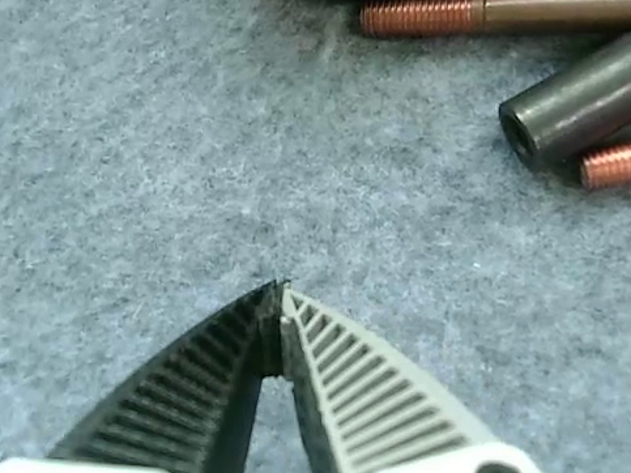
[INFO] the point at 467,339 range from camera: 0.137 meters.
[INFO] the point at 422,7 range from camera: 0.139 meters.
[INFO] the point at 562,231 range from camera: 0.135 meters.
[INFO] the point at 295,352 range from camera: 0.114 meters.
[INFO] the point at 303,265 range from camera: 0.146 meters.
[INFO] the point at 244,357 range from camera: 0.108 meters.
